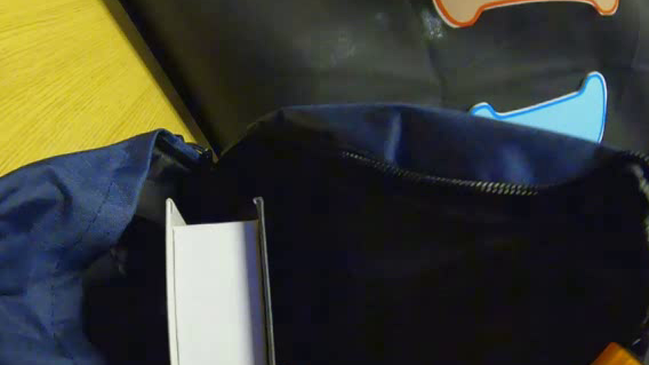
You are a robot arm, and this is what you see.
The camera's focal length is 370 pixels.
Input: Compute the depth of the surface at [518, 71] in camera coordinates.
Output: About 40.3 centimetres.
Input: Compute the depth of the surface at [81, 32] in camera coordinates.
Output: About 26.3 centimetres.
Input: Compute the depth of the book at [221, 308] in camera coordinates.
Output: About 10.3 centimetres.
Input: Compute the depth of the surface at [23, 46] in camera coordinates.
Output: About 18.6 centimetres.
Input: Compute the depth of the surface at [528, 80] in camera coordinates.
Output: About 41.3 centimetres.
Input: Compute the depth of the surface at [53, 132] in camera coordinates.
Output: About 20.4 centimetres.
